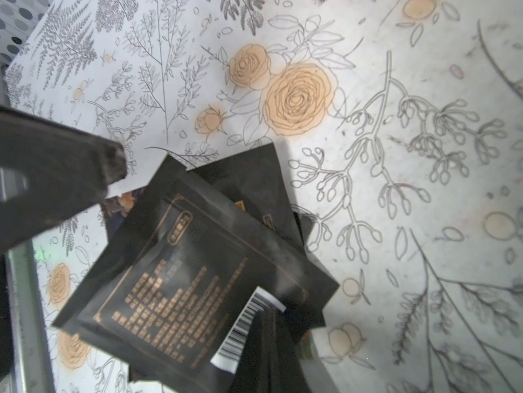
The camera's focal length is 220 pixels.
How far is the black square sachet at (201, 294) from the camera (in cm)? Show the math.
Physical size ≈ 7.4 cm
Edge pixels: (147, 375), (254, 218)
Size in the image = √((254 - 147)² + (375 - 218)²) = 190 px
Distance from the camera = focal length × physical size / size in the image = 220 × 7.4 / 190 = 8.6 cm
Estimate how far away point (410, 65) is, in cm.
9.7
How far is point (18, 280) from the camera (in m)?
0.186
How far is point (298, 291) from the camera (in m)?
0.092
